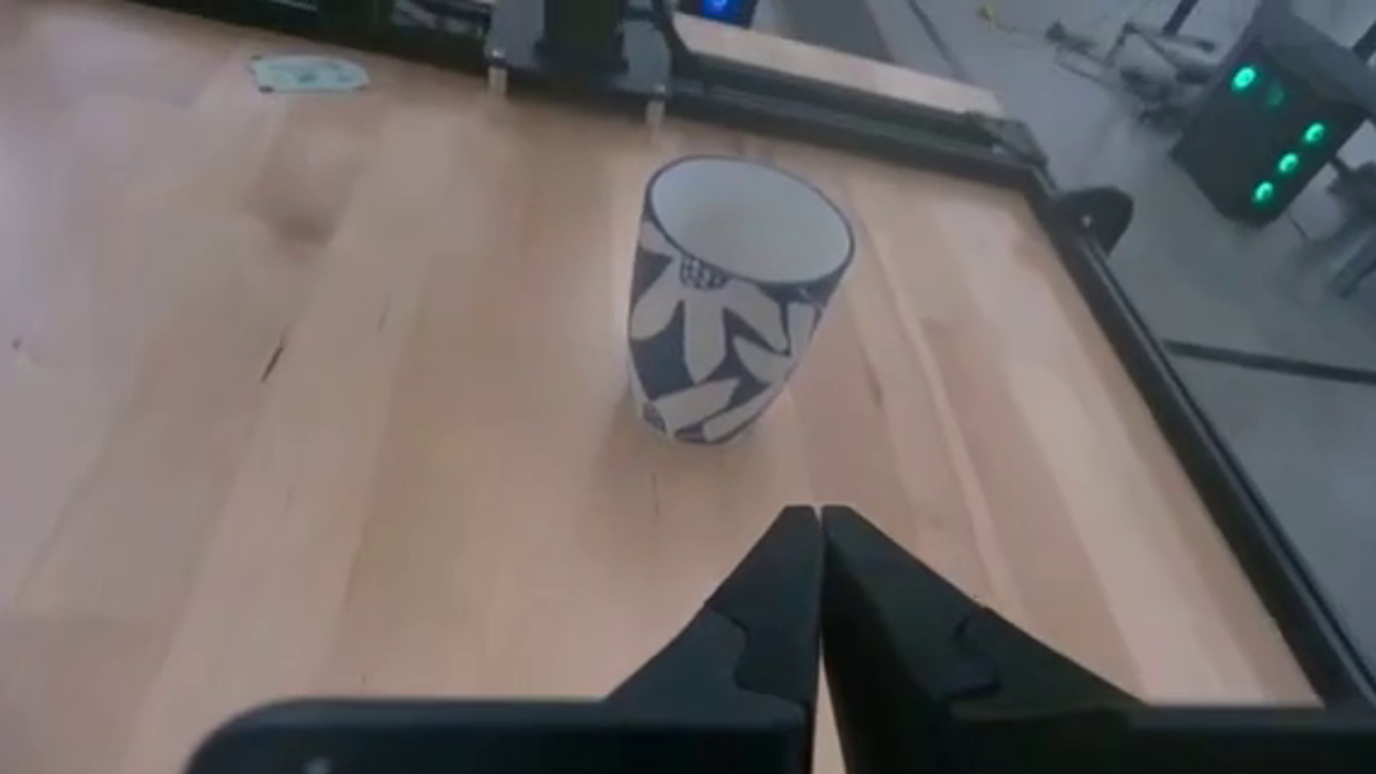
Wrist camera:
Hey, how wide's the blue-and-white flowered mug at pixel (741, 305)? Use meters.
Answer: Around 0.076 meters, I'd say.
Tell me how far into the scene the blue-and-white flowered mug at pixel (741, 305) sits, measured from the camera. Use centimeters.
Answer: I'd estimate 28.9 centimeters.
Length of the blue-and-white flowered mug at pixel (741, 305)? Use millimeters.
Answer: I make the blue-and-white flowered mug at pixel (741, 305) about 124 millimeters.
